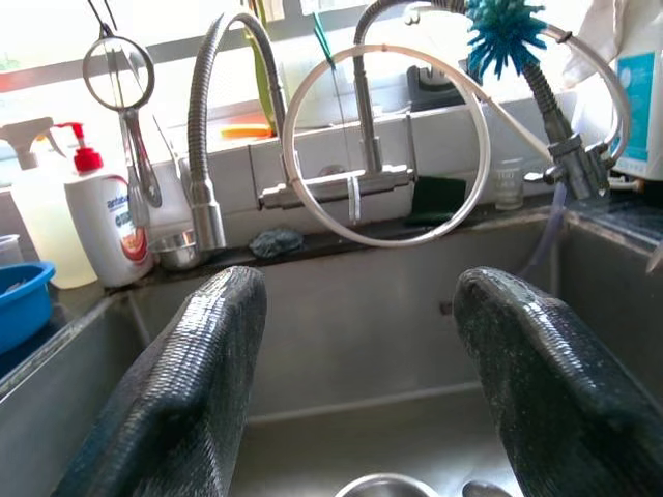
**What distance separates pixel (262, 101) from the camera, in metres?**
0.489 metres

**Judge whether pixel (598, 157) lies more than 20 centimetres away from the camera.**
yes

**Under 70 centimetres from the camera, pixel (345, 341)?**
yes

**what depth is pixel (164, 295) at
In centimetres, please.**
51.2 centimetres

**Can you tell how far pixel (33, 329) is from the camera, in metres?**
0.394 metres

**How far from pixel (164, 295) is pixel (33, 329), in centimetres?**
14.3 centimetres

